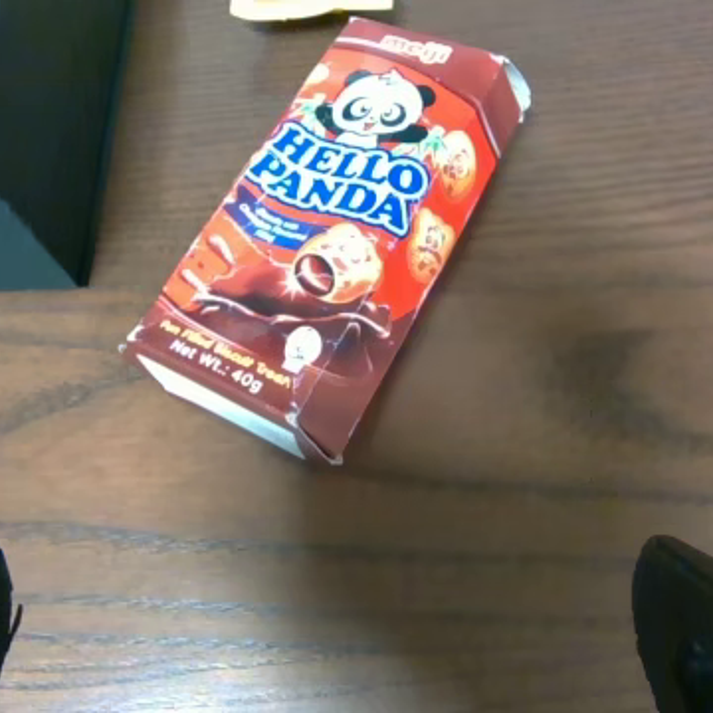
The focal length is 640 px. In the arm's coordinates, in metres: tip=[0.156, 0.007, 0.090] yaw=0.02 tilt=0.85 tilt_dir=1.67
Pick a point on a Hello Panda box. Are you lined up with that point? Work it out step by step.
Hello Panda box: at (266, 337)
Going straight down, the gripper lands at: (342, 614)
Error right in the picture ≈ -0.018 m
Error up in the picture ≈ 0.069 m
Picture right, in the arm's axes = (cos(yaw), sin(yaw)) = (cos(0.02), sin(0.02)) = (1.000, 0.020)
Picture up, in the arm's axes = (-sin(yaw), cos(yaw)) = (-0.020, 1.000)
Move = error right * picture right + error up * picture up = -0.018 * (1.000, 0.020) + 0.069 * (-0.020, 1.000) = (-0.019, 0.069) m
Goal = tip + move = (0.156, 0.007) + (-0.019, 0.069) = (0.137, 0.076) m
Distance to move = sqrt((-0.019)^2 + 0.069^2) = 0.072 m
Lined up (within 0.02 m)? 0.072 >= 0.02, so no
